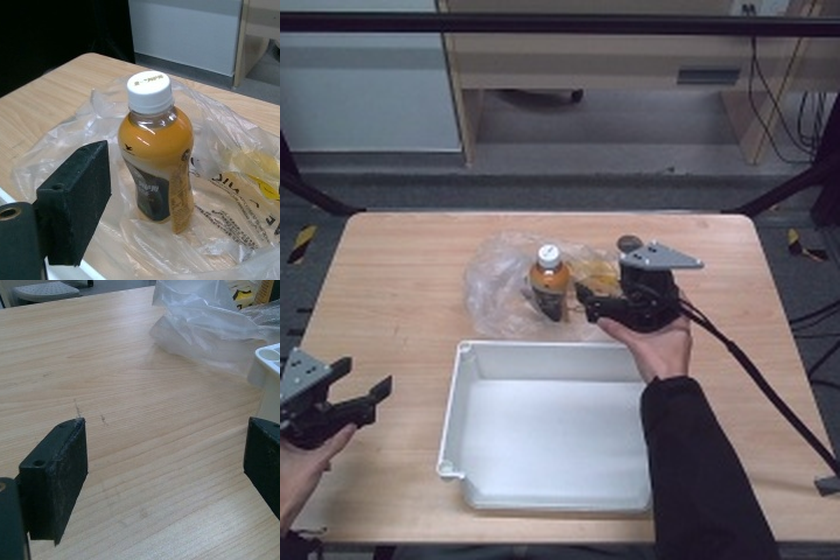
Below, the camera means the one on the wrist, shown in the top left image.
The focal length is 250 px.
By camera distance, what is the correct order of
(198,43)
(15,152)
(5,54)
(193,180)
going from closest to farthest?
1. (193,180)
2. (15,152)
3. (5,54)
4. (198,43)

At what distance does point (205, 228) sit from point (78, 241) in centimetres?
21.3

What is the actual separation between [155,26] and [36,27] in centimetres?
64.1

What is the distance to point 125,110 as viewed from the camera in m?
0.288

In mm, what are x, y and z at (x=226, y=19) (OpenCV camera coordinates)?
(442, -614, 1237)

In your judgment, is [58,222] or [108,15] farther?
[108,15]

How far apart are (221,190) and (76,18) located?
56.22 inches

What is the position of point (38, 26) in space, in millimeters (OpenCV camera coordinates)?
(-496, -561, 1319)

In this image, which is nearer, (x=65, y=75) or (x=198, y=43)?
(x=65, y=75)

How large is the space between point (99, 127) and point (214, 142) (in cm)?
12.1

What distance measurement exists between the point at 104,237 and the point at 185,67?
4.752ft

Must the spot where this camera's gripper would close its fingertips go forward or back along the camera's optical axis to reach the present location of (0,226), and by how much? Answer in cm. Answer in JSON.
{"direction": "back", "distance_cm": 4.9}

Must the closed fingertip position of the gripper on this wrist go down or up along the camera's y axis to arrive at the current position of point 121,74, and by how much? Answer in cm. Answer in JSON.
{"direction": "up", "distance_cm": 14.1}

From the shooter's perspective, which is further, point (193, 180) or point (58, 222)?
point (193, 180)

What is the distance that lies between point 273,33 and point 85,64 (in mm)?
1053

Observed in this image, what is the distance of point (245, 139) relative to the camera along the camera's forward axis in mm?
238

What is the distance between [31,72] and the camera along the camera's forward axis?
141.1cm

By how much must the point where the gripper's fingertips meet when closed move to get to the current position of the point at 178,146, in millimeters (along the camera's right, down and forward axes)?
(5, -2, 71)

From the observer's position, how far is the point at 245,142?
235 mm

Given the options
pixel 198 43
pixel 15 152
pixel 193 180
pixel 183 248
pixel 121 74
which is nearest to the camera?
pixel 183 248

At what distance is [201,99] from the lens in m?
0.281

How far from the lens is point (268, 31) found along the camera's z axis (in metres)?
1.185

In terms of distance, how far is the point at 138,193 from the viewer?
23.4cm

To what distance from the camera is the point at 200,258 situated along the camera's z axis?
231mm

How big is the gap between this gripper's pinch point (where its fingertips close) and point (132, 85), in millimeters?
77

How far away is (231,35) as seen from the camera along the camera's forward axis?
4.178ft

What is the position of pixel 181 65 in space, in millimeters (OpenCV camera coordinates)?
(263, -464, 1569)
